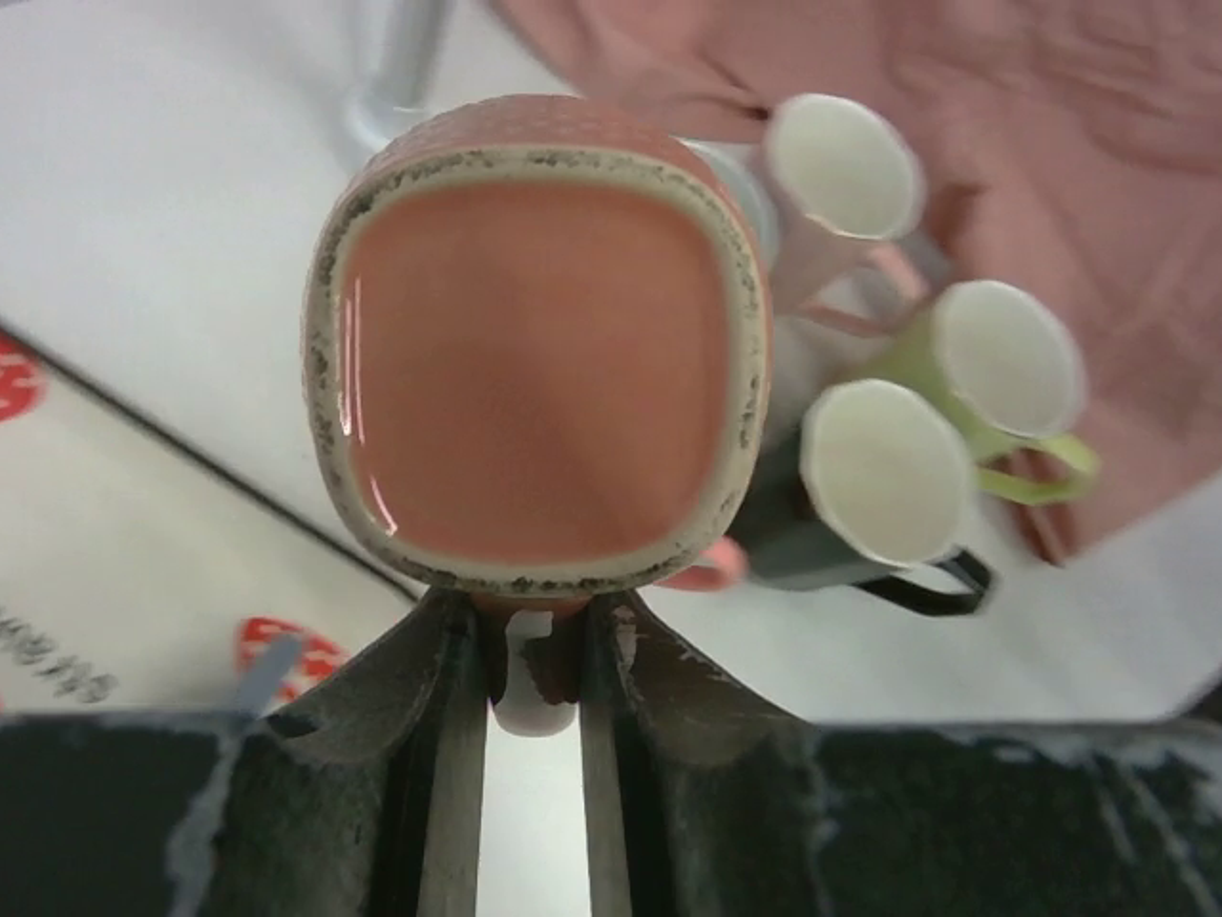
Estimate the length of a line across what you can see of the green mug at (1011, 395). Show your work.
Physical size ≈ 11.8 cm
Endpoints: (914, 316), (1099, 467)
Size in pixels = √((1099 − 914)² + (467 − 316)²) = 239 px
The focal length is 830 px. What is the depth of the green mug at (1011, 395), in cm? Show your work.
Depth = focal length × physical size / size in pixels = 830 × 11.8 / 239 = 41.0 cm
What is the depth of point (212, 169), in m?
0.43
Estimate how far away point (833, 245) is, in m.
0.39
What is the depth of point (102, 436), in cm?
36.8
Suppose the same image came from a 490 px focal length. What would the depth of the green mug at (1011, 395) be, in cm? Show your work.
Depth = focal length × physical size / size in pixels = 490 × 11.8 / 239 = 24.2 cm
